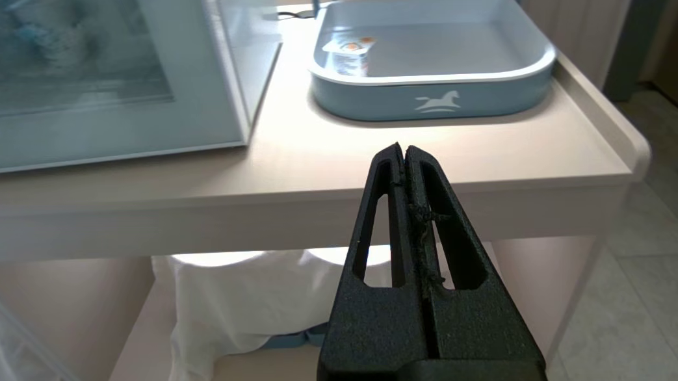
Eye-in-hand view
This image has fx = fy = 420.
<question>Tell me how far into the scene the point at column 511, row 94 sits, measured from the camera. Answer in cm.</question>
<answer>Around 52.1 cm</answer>
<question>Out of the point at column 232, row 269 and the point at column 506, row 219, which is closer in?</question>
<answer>The point at column 506, row 219</answer>
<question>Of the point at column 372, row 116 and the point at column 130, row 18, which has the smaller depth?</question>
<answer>The point at column 130, row 18</answer>
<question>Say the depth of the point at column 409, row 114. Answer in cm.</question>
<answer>Around 54.3 cm</answer>
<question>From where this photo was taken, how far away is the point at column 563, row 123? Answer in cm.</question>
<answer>Around 51.0 cm</answer>
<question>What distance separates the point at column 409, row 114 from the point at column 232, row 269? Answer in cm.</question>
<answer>Around 40.8 cm</answer>
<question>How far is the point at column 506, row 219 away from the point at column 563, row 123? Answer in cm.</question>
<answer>Around 14.9 cm</answer>
